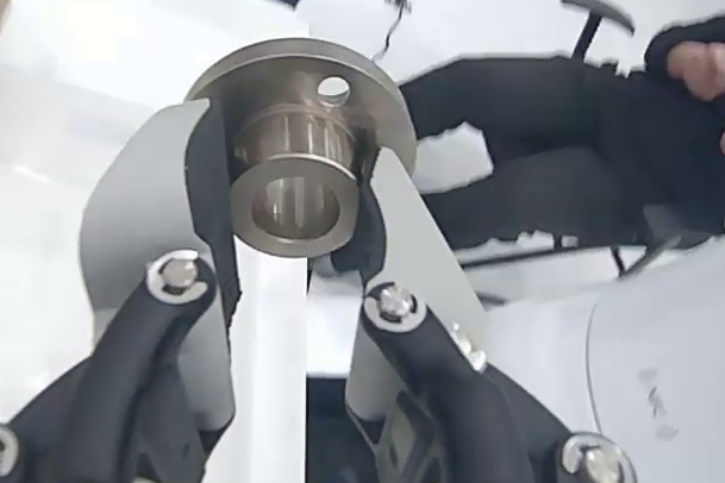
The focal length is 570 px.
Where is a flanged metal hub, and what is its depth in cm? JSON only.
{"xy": [272, 146], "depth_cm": 12.1}
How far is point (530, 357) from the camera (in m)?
0.386
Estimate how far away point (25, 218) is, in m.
0.395
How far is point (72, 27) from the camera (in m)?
0.499
